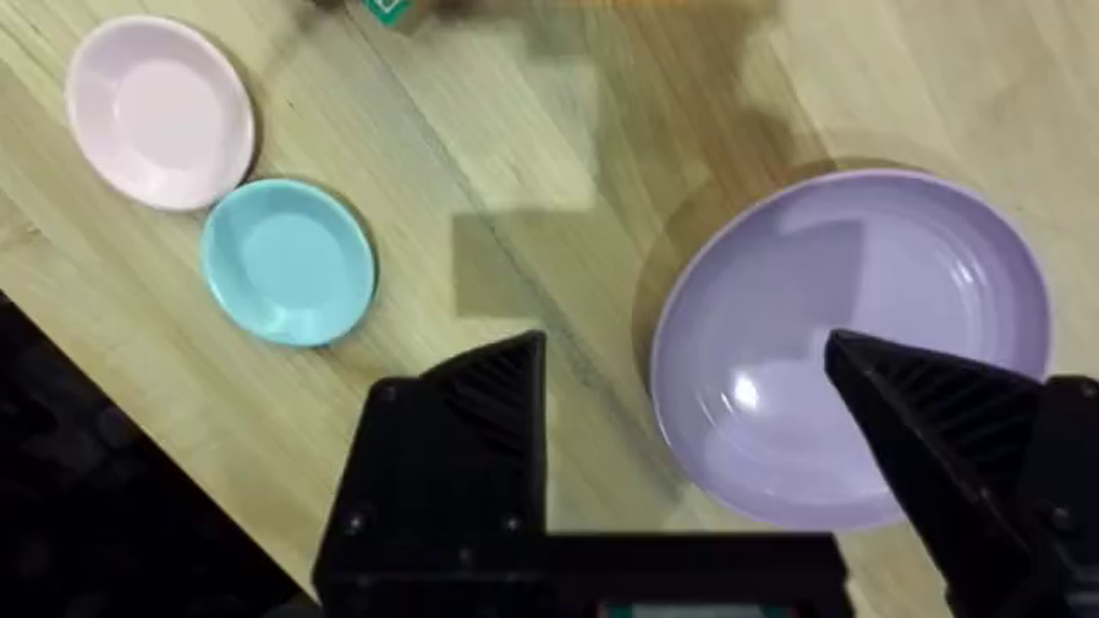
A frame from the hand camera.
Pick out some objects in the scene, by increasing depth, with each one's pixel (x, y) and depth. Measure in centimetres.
1. pink small plate: [155, 107], 28.5 cm
2. turquoise small plate: [287, 261], 29.9 cm
3. purple bowl: [744, 399], 31.7 cm

